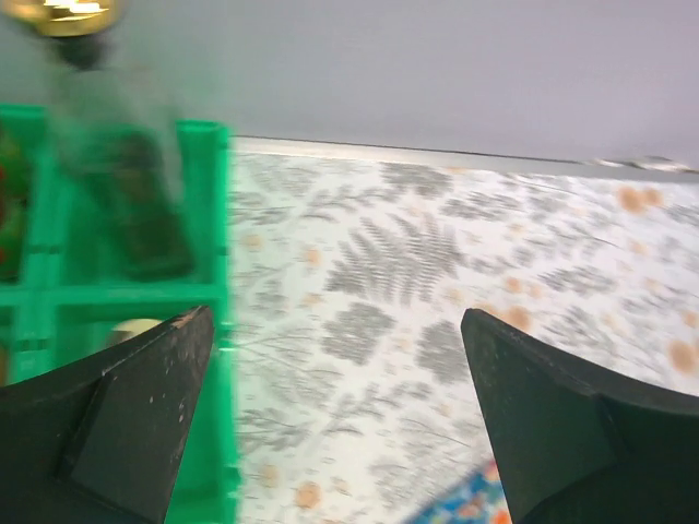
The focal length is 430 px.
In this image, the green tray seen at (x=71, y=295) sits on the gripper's left.
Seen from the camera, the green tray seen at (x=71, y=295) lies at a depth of 11 inches.
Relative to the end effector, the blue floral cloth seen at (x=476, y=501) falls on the right.
